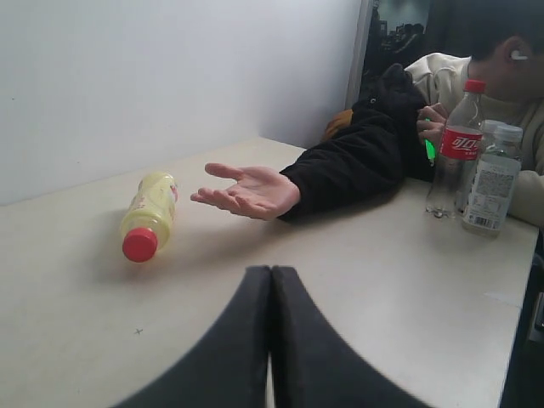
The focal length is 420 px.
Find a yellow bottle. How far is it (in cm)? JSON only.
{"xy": [148, 212], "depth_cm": 54.5}
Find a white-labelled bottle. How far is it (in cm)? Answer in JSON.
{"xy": [491, 183], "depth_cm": 67.0}
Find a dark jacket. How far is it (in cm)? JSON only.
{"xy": [373, 144], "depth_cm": 80.0}
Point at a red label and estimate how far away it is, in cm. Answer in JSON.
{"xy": [459, 148], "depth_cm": 67.6}
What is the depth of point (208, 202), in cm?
53.3
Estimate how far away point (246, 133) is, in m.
1.116
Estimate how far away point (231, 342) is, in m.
0.078
